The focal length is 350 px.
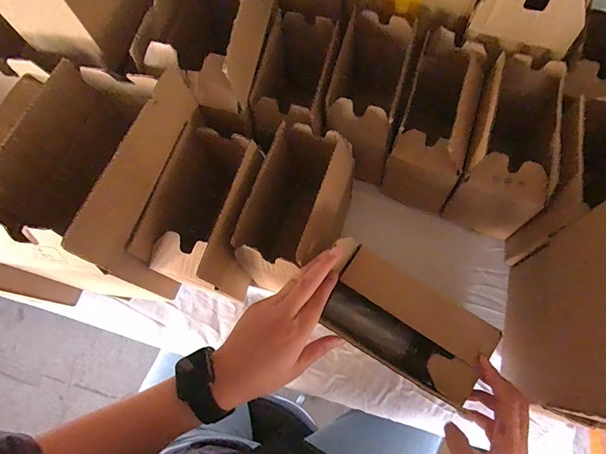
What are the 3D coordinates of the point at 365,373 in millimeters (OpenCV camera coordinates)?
(84, 199, 475)

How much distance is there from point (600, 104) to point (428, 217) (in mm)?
238

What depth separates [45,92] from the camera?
39.5 cm

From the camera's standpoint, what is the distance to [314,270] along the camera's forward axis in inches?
13.54

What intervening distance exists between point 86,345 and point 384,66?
1.18 metres

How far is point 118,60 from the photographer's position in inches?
18.27

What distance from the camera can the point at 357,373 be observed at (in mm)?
476

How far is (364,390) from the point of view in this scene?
471mm

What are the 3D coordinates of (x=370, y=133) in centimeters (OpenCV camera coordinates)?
(8.8, -12.3, 45.9)

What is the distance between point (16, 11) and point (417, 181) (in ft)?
1.76

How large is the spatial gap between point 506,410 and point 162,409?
317 millimetres

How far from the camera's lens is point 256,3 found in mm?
457

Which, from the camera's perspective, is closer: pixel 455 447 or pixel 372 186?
pixel 455 447

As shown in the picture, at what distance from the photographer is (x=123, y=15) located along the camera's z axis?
450 mm

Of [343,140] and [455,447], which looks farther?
[343,140]

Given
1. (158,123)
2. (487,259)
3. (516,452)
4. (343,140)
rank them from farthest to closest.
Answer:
1. (487,259)
2. (343,140)
3. (158,123)
4. (516,452)

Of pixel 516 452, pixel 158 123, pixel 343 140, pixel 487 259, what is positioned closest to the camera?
pixel 516 452

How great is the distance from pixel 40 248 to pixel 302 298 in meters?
0.26

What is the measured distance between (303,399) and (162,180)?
0.76 metres

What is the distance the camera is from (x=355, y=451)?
0.56 metres

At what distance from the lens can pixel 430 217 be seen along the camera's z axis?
53.3cm

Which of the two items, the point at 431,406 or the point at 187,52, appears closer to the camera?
the point at 431,406

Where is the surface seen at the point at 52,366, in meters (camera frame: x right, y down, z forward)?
(-0.797, 0.444, 1.110)
